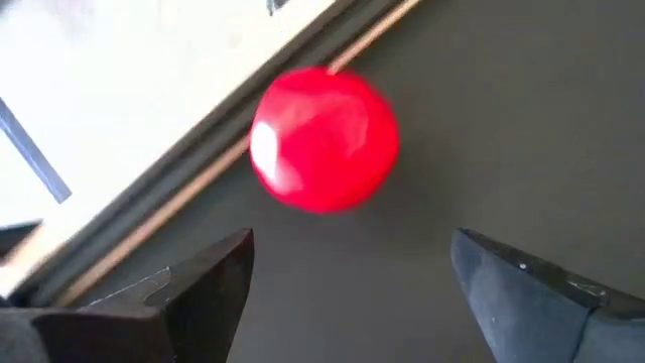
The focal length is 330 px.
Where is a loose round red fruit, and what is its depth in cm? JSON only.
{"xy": [323, 140], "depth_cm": 13.0}
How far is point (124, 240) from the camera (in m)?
0.194
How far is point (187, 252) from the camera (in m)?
0.197
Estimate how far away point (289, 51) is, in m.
0.165
